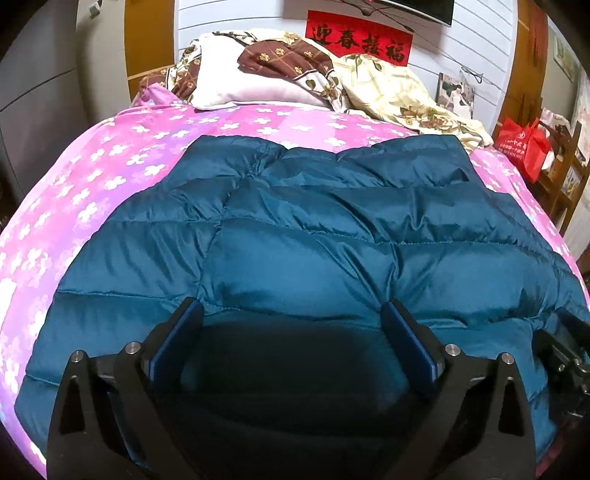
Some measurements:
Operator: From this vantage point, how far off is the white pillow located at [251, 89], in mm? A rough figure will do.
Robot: about 519 mm
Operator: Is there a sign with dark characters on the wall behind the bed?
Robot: Yes, a sign with dark characters is on the wall behind the bed.
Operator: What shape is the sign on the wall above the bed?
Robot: A wide rectangle
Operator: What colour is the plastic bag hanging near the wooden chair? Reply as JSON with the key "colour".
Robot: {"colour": "red"}
